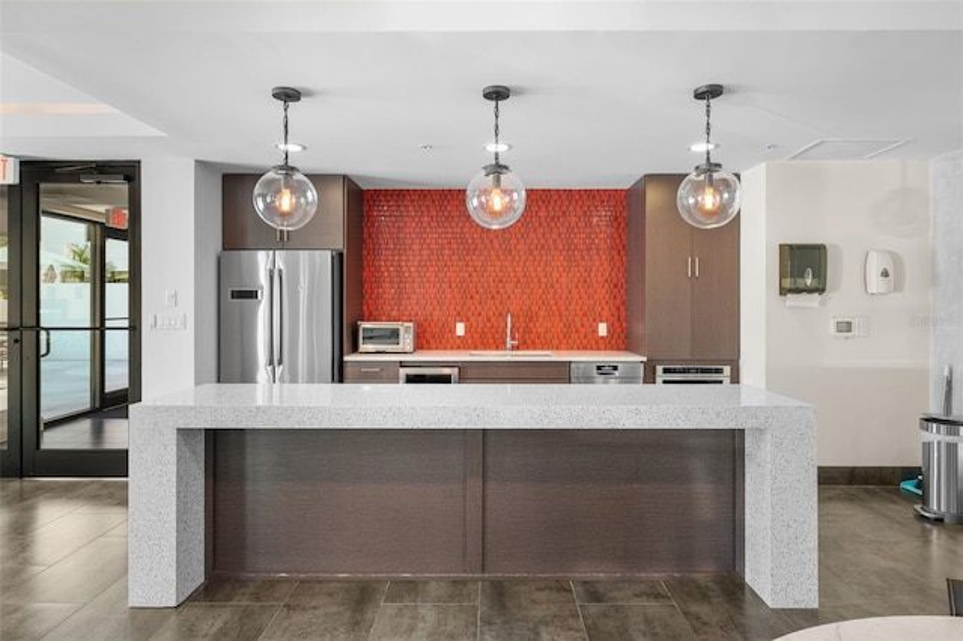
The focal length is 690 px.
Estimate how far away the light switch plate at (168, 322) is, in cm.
503.9
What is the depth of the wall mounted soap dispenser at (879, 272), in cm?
498.8
